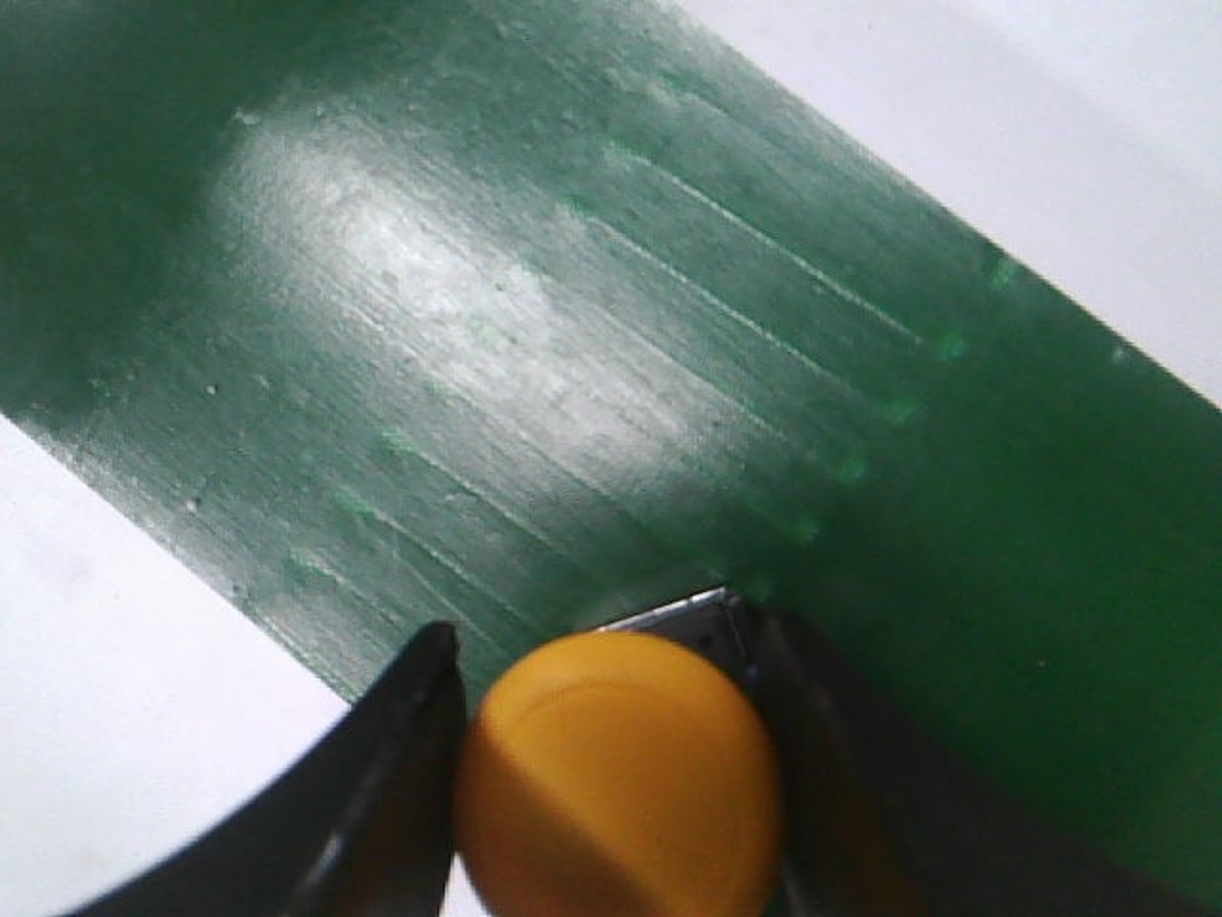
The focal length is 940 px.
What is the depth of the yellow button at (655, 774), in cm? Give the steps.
Real size ≈ 3.4 cm
Edge pixels: (459, 774), (778, 774)
Size in the image = 778 - 459 = 319 px
Distance = focal length × real size / size in the image = 940 × 3.4 / 319 = 10.0 cm
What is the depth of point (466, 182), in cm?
18.8
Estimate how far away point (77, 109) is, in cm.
19.7
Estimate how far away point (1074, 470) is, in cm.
17.6
